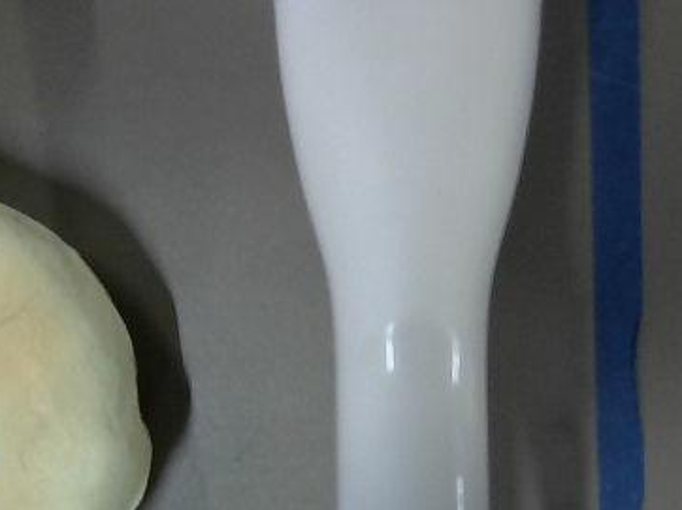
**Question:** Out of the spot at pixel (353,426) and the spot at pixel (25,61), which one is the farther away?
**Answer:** spot at pixel (25,61)

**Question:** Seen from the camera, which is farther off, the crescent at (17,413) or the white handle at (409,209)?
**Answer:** crescent

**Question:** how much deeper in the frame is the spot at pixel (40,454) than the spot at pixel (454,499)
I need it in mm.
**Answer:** 50

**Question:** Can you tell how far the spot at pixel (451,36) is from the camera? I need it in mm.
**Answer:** 120

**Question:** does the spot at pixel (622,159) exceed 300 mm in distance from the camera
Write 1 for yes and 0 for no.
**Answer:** 0

